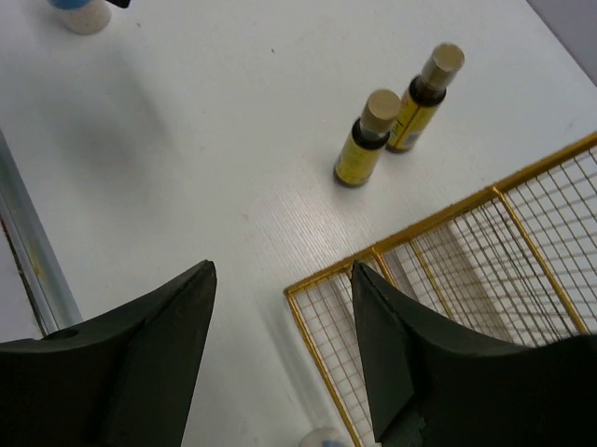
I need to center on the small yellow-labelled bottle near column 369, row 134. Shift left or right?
Right
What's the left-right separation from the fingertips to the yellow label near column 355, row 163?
6.3 centimetres to the right
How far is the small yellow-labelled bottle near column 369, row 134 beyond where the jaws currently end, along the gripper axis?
About 18.7 centimetres
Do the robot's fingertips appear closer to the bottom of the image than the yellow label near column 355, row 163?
Yes
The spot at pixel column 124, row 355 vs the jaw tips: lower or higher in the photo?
Lower
